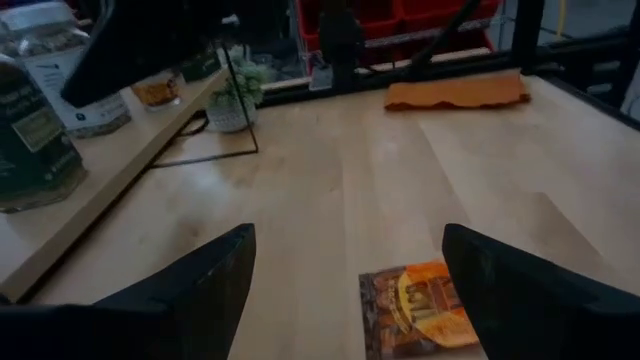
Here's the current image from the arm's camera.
claw tip to the green-lidded jar located at (43, 173) distance (centimeters): 19.8
